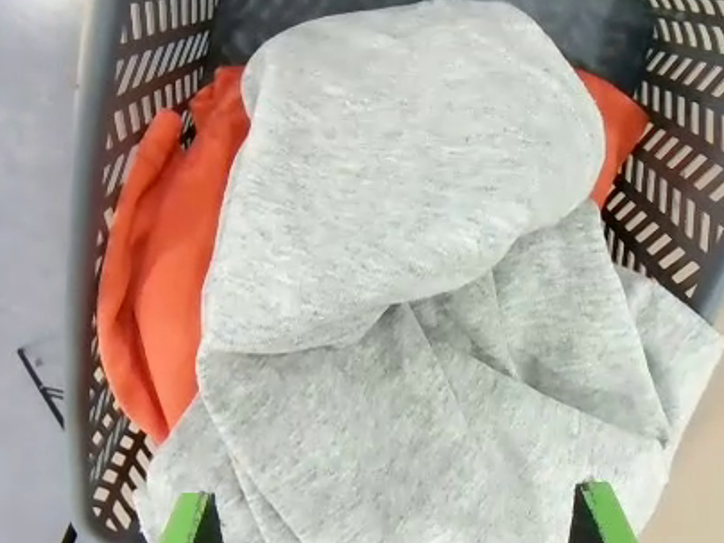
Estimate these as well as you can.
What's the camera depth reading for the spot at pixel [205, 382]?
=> 153 mm
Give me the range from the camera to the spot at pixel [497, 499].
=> 185 mm
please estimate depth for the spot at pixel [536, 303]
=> 204 mm
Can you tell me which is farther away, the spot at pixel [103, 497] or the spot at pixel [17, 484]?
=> the spot at pixel [17, 484]
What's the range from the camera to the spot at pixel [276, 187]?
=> 155 mm
